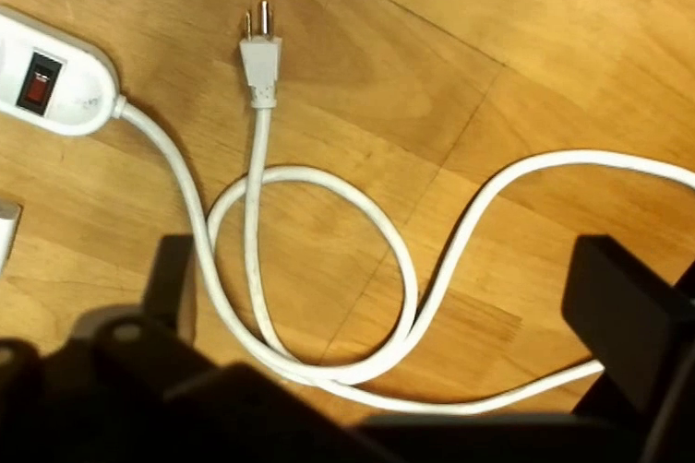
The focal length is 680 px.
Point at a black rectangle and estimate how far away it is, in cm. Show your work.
Pixel: (39, 80)
Edges: (29, 110), (47, 57)
Apparent size = sqrt((47 - 29)^2 + (110 - 57)^2) = 56 px
Real size: about 3.0 cm
Depth = focal length * real size / apparent size = 680 * 3.0 / 56 = 36.4 cm
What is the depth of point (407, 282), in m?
0.465
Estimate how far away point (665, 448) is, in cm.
8.6
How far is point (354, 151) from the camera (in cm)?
43.1
